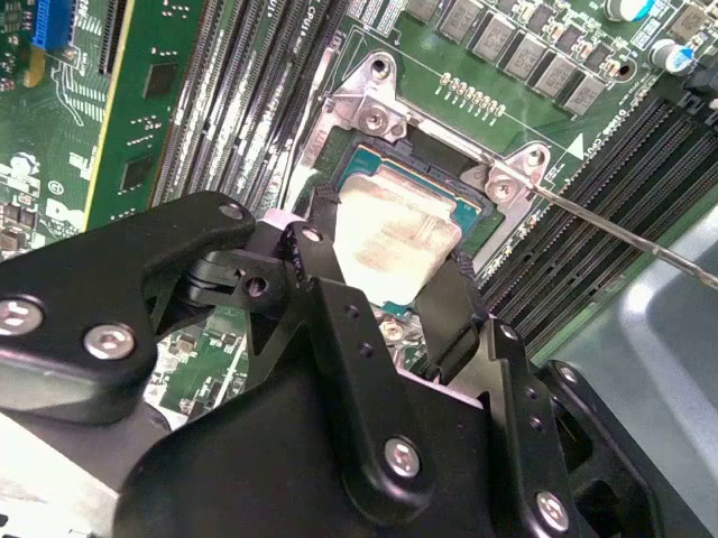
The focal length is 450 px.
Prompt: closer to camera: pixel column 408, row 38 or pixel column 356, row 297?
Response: pixel column 356, row 297

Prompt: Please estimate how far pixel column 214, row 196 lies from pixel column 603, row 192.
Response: 121 mm

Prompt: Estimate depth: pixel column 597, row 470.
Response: 96 mm

